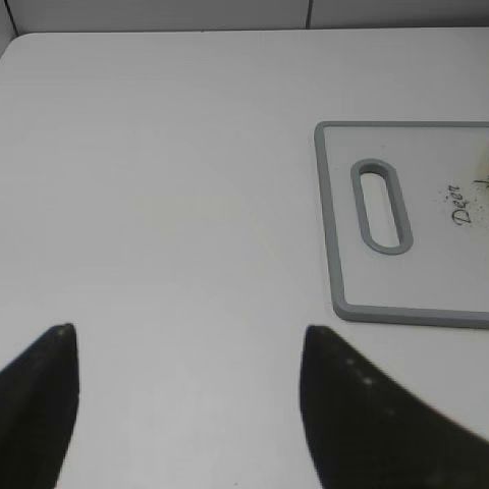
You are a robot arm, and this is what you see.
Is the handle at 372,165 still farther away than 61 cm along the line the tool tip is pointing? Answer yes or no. no
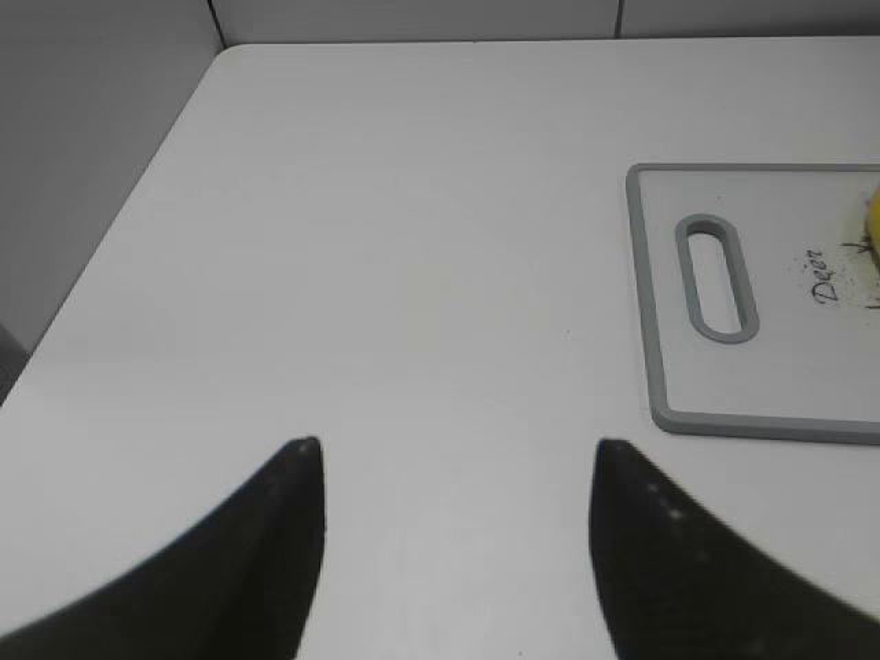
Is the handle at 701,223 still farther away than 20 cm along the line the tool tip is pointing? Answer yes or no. yes
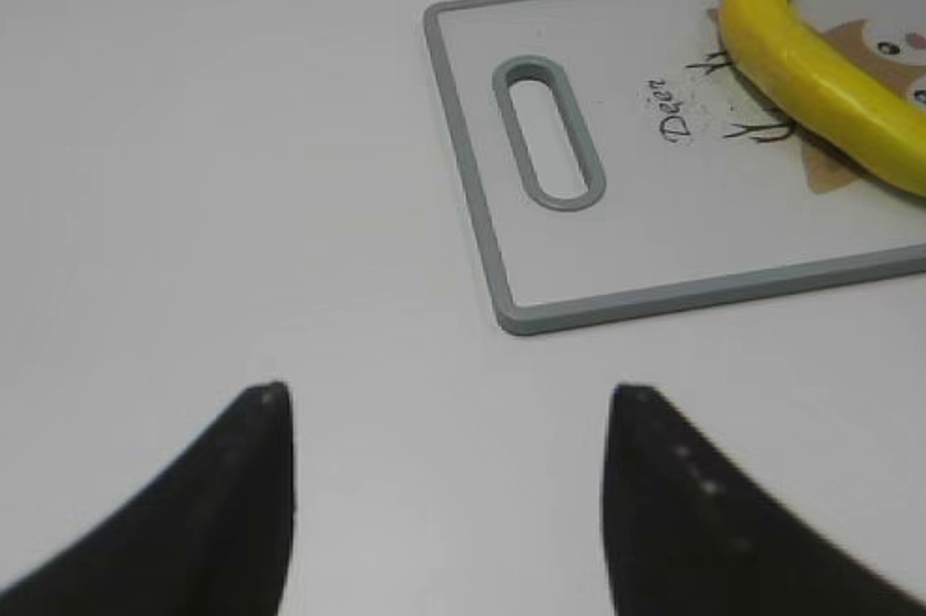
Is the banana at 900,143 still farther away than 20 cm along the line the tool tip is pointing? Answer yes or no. yes
